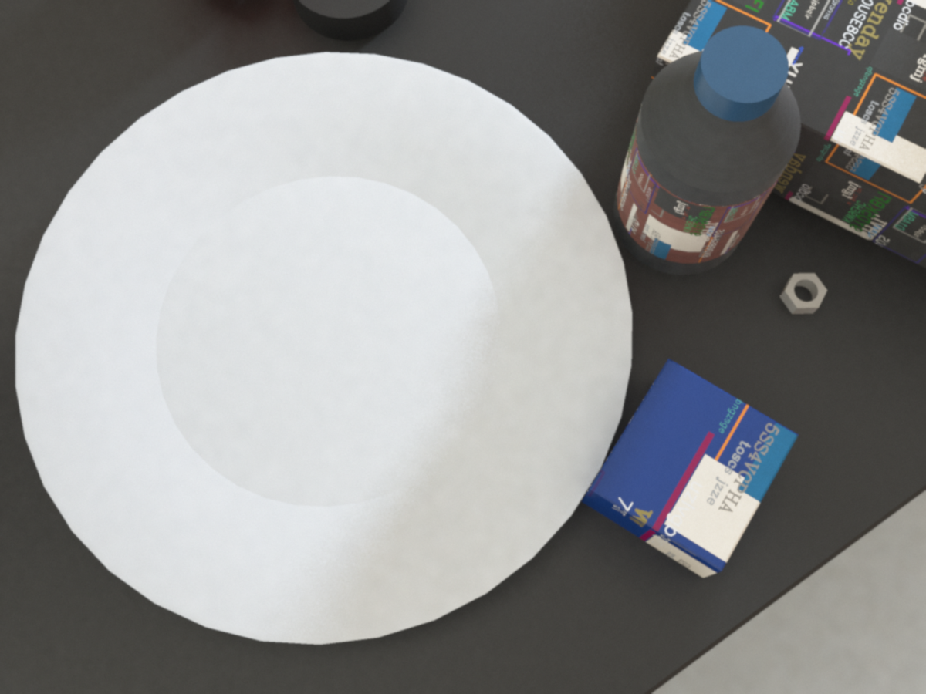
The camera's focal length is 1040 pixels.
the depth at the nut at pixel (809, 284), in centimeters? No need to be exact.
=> 46 cm.
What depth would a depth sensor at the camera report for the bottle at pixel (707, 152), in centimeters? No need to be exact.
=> 38 cm.
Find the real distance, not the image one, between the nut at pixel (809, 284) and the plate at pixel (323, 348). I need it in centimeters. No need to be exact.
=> 22 cm.
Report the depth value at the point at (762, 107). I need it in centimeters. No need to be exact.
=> 36 cm.
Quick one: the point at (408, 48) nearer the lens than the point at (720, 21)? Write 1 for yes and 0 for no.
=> 0
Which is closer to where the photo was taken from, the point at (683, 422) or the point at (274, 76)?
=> The point at (683, 422).
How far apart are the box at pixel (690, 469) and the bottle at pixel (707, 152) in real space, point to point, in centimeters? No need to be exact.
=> 12 cm.
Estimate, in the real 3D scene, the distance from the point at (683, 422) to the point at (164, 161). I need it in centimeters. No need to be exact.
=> 26 cm.
